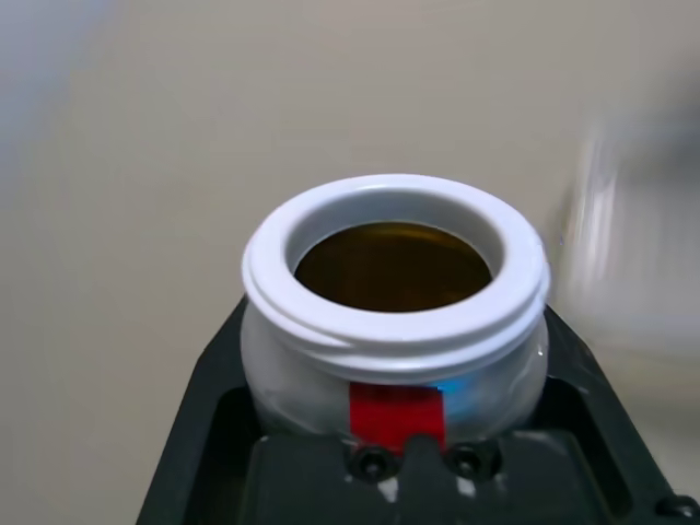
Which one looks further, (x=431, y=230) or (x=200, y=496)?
(x=431, y=230)

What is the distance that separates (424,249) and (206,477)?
0.196 feet

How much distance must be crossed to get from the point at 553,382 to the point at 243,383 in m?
0.055

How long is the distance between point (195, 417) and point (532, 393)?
2.26 inches

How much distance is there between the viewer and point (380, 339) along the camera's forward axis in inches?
2.38

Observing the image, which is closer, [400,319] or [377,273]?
[400,319]

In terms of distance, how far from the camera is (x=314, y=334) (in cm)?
6.3

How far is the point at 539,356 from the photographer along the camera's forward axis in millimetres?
75

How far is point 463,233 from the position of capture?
0.294ft

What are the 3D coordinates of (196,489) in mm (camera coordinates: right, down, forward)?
(-24, 33, 63)

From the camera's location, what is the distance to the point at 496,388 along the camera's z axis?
68mm

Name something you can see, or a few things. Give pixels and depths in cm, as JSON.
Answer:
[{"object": "white bottle", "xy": [394, 329], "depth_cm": 6.2}]

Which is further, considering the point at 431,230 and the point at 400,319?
the point at 431,230

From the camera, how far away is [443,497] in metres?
0.054

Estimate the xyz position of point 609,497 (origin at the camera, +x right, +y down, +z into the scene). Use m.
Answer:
(0.036, 0.033, 0.062)

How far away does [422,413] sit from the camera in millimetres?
64

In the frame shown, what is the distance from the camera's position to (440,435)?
0.064 metres
